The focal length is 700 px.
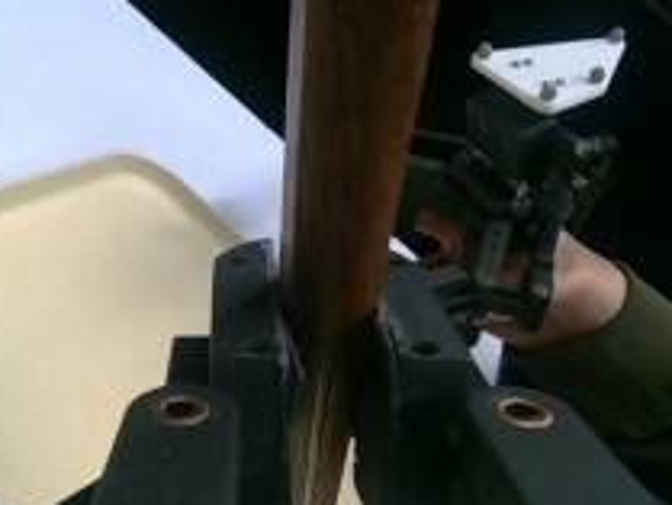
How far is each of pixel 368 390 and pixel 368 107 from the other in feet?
0.124

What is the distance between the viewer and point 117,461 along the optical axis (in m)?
0.060

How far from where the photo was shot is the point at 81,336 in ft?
0.840

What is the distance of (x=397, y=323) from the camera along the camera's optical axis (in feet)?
0.285

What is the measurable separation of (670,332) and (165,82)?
0.359 metres

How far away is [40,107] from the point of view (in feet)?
1.175

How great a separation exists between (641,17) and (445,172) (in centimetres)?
104.9

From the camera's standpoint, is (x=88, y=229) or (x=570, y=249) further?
(x=570, y=249)

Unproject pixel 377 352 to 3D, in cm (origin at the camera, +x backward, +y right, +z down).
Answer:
(-8.6, 0.5, 1.2)

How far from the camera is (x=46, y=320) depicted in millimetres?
248

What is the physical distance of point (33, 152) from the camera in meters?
0.323

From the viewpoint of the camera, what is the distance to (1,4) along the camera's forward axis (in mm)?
413

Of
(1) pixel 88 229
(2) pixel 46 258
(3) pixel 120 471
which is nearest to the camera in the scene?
(3) pixel 120 471

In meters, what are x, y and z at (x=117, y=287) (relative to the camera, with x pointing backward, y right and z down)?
(-0.290, -0.094, 0.015)

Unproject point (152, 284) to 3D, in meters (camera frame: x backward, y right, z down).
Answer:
(-0.311, -0.084, 0.015)

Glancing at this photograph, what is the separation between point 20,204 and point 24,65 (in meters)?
0.135

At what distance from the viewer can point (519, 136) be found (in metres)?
0.319

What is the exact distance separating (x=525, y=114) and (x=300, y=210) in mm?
264

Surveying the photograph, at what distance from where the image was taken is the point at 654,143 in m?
1.285

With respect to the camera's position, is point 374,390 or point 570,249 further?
point 570,249

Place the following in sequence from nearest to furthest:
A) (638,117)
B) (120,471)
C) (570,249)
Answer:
(120,471), (570,249), (638,117)

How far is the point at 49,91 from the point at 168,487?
37.0 centimetres
